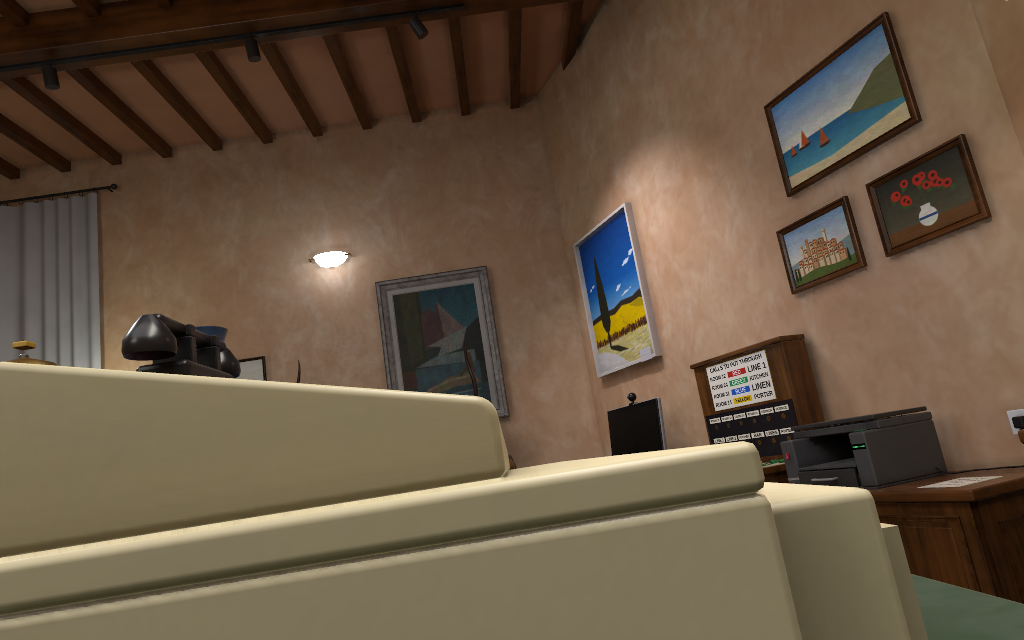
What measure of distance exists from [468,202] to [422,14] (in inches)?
66.92

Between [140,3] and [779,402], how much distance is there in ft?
13.813

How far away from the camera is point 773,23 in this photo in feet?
10.613

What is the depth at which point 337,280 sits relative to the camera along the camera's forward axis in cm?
537.8

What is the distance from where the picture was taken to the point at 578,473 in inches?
4.07

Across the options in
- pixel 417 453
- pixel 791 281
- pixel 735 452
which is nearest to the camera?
pixel 735 452

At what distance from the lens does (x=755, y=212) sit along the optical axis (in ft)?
11.252

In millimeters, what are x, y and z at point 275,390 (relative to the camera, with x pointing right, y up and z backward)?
(-48, -14, -136)

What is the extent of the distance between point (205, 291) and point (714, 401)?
4.011 meters

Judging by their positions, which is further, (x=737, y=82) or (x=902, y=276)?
(x=737, y=82)

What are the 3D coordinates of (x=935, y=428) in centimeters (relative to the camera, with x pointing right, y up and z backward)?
(164.8, -42.2, -260.7)

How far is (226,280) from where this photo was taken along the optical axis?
5.377m

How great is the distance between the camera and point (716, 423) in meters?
3.569

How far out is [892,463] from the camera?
7.772 feet

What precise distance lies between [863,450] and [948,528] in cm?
38.1

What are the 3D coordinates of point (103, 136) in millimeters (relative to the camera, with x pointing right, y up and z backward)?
(-3240, 1456, -5315)

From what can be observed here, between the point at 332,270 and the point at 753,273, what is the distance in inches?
130.57

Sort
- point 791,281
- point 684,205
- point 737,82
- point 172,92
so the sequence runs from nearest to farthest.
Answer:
point 791,281, point 737,82, point 684,205, point 172,92

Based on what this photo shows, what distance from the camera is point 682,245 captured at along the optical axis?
4009mm

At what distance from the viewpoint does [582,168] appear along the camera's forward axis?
5086 millimetres

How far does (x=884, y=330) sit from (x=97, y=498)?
3115 millimetres

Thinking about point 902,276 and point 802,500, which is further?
point 902,276

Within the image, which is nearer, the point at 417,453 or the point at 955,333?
the point at 417,453
